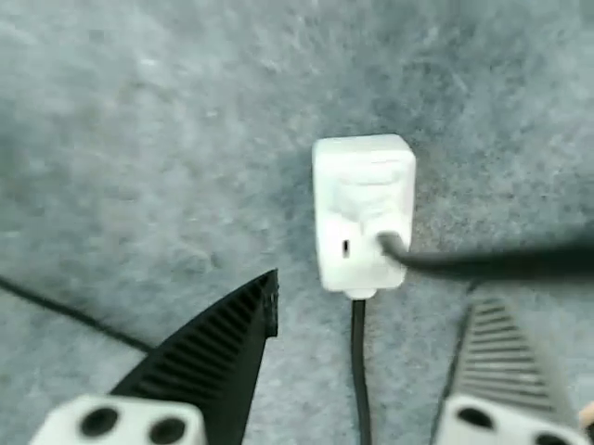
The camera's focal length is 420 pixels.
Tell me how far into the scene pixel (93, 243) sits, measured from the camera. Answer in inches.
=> 6.3 in
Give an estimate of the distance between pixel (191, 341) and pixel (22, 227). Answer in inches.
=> 4.0 in
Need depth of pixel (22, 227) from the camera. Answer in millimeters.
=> 158 mm
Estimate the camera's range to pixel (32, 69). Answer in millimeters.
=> 135 mm
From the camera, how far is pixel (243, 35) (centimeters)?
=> 12.9 cm
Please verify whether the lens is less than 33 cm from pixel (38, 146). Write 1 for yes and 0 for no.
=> 1
